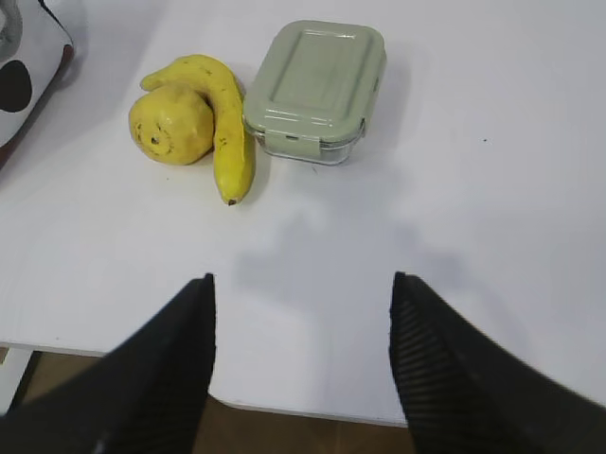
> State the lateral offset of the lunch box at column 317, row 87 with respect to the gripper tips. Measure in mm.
Right: 20mm.
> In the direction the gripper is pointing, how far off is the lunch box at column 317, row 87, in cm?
About 29.2cm.
